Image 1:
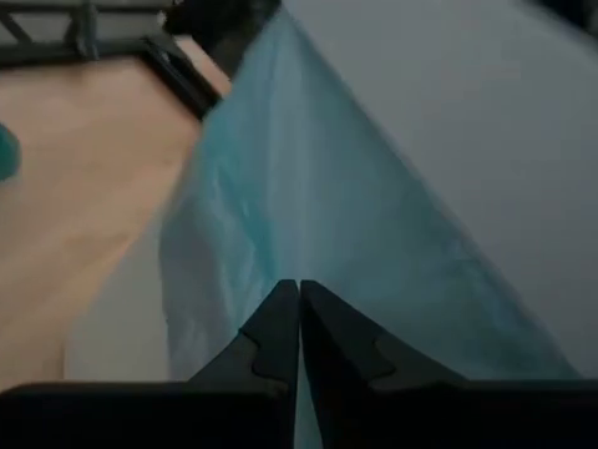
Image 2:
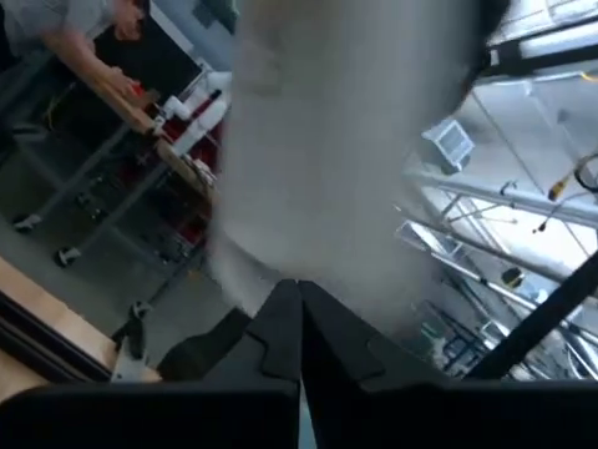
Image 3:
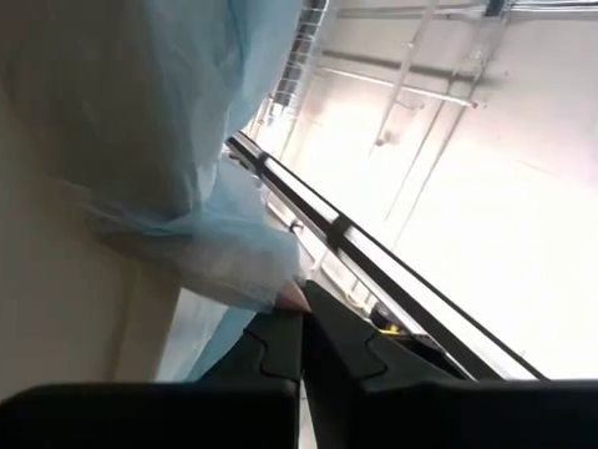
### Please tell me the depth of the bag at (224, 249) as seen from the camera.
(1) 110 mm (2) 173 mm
1

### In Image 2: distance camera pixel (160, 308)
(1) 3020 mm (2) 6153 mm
1

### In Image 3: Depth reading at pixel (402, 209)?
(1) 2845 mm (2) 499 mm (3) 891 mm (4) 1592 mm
1

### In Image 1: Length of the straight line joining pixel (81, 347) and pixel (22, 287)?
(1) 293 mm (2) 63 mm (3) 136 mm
2

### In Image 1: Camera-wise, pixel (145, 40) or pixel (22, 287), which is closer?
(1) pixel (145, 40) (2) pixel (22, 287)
2

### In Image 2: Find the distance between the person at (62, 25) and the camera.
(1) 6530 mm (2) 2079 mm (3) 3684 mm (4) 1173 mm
2

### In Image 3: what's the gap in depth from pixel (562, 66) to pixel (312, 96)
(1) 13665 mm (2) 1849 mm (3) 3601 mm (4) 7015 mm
2

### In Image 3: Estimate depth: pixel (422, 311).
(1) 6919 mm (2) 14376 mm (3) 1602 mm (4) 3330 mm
3

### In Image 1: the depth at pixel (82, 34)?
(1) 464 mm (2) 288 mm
1

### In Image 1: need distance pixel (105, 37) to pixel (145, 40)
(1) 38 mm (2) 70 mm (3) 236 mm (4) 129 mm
2

